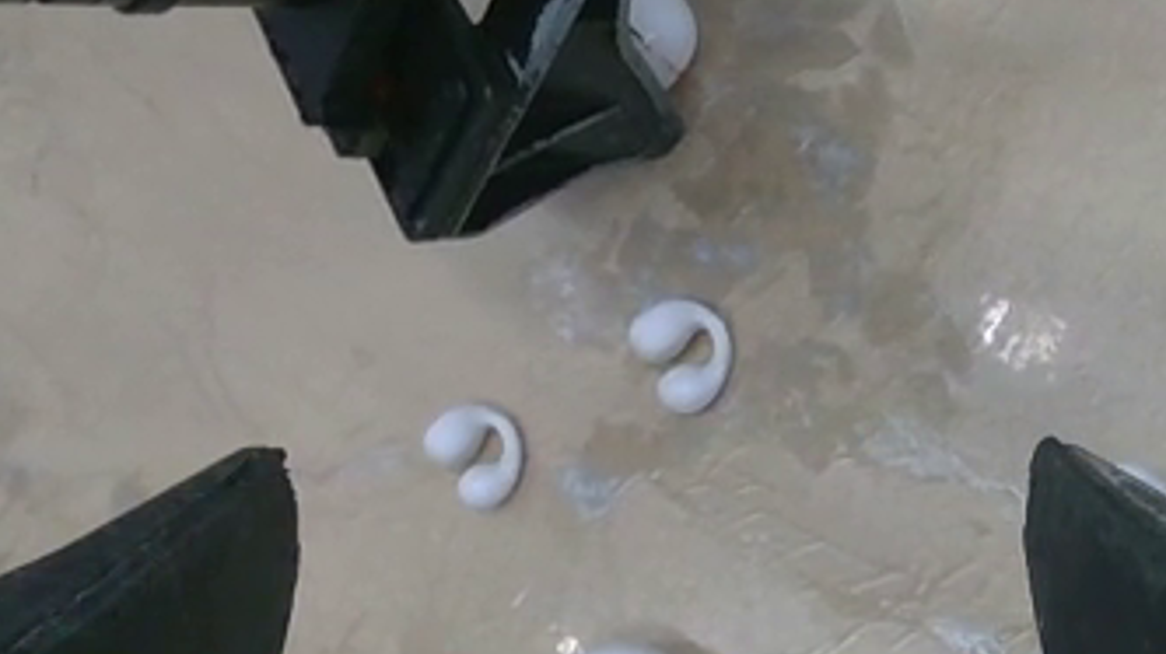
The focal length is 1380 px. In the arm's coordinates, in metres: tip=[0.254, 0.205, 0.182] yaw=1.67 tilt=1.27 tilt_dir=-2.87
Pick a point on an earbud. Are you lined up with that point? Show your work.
Earbud: pixel (667, 323)
Where the gripper would land if it went straight down: (1039, 634)
Gap right in the picture: about -0.080 m
Gap up in the picture: about 0.076 m
Picture right, in the arm's axes = (cos(yaw), sin(yaw)) = (cos(1.67), sin(1.67)) = (-0.099, 0.995)
Picture up, in the arm's axes = (-sin(yaw), cos(yaw)) = (-0.995, -0.099)
Move = gap right * picture right + gap up * picture up = -0.080 * (-0.099, 0.995) + 0.076 * (-0.995, -0.099) = (-0.068, -0.087) m
New position = tip + move = (0.254, 0.205) + (-0.068, -0.087) = (0.186, 0.118) m
Distance to move = sqrt((-0.068)^2 + (-0.087)^2) = 0.110 m
Lined up (within 0.02 m)? 0.110 >= 0.02, so no
